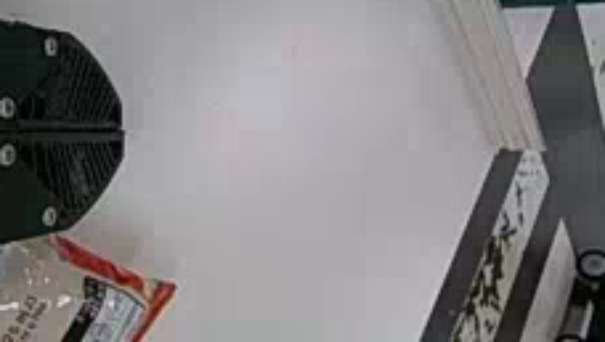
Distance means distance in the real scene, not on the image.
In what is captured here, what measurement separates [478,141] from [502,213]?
2.139 m

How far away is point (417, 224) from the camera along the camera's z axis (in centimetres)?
44.3

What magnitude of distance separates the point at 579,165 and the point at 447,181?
3.177 m

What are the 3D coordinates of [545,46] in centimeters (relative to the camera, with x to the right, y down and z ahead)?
(114.2, -58.9, 267.3)

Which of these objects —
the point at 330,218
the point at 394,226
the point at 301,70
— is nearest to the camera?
the point at 301,70

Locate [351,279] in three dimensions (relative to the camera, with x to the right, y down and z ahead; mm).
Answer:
(32, 71, 383)

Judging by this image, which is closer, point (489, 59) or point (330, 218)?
point (330, 218)

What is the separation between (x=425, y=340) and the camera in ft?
6.935

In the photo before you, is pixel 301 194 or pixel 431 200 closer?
pixel 301 194

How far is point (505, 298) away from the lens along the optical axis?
2.656 meters

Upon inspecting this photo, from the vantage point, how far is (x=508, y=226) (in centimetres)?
258.0

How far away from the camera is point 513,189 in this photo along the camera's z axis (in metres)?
2.568

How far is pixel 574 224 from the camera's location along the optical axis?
3320 millimetres

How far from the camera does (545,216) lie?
2.936 meters

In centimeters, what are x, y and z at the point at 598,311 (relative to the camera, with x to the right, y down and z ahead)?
(170.8, 80.9, 338.5)

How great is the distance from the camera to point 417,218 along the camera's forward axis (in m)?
0.442

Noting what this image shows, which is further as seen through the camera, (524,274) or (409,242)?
(524,274)

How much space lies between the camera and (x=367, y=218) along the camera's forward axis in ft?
1.278

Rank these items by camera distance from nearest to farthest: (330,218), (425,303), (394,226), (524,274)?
(330,218) → (394,226) → (425,303) → (524,274)

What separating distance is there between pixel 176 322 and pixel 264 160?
0.092 m

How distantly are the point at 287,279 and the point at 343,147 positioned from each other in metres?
0.088

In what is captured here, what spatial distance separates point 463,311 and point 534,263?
77.7 cm

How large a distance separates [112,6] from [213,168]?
0.297 feet
